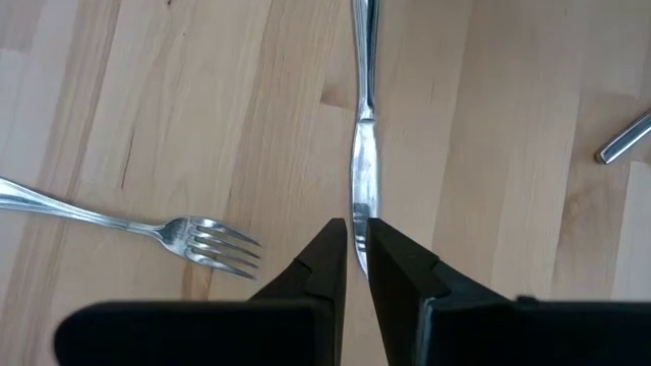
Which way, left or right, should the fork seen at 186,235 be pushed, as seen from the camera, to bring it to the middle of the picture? right
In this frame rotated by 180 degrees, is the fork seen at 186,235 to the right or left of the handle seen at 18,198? left
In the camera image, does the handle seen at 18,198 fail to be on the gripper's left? no
